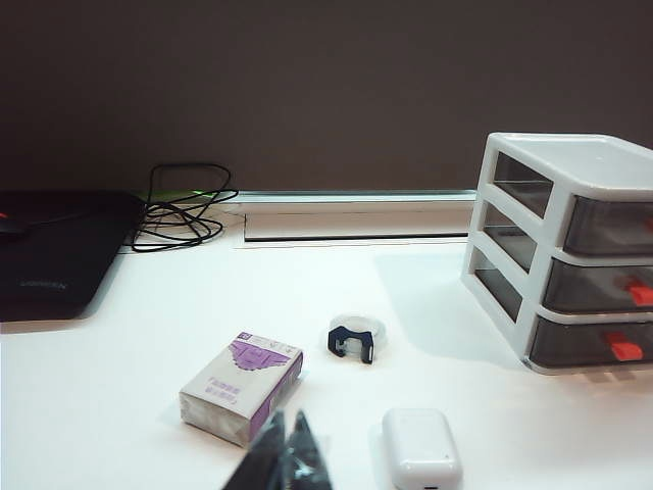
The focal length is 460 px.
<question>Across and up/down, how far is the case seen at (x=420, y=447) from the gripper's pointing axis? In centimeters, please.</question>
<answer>The gripper should go 5.9 cm right and 16.0 cm down.</answer>
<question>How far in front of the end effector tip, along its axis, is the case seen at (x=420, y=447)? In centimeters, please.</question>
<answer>Looks like 12.0 cm.</answer>
